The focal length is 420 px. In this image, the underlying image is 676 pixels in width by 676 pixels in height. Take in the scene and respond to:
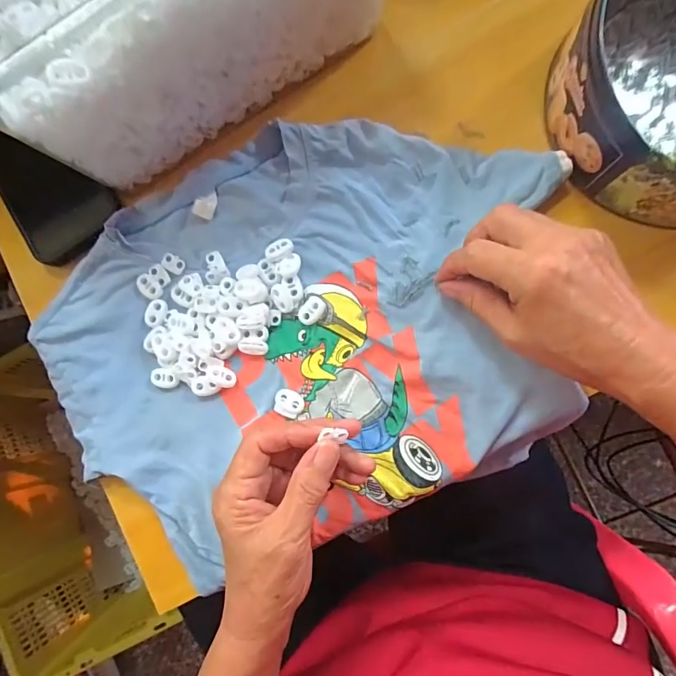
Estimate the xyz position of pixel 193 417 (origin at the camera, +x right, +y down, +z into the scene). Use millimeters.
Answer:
(-113, 62, 325)

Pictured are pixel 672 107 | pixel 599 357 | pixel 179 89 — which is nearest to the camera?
pixel 599 357

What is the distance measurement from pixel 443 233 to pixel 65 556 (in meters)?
0.847

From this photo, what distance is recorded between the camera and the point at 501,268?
0.822ft

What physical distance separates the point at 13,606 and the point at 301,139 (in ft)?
2.656

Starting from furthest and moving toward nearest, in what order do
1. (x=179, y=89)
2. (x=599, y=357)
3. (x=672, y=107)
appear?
(x=672, y=107) → (x=179, y=89) → (x=599, y=357)

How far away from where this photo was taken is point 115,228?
1.091ft

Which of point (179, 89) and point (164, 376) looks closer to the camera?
point (179, 89)

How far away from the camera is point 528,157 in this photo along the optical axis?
31.2 cm

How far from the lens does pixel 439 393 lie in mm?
307

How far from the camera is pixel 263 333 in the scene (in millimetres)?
322

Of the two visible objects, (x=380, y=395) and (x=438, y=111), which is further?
(x=438, y=111)

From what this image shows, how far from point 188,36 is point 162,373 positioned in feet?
0.722

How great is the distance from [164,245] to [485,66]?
11.46 inches

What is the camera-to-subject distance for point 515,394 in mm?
298

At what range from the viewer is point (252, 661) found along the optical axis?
0.243m

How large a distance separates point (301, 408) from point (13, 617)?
683 mm

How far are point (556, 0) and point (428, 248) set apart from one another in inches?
8.49

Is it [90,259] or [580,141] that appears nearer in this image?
[580,141]

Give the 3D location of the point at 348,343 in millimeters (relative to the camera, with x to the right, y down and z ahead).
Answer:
(8, 5, 320)

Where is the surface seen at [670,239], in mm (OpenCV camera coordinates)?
(243, -71, 315)

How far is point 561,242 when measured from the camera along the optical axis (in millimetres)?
243

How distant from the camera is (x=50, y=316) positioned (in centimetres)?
33.7
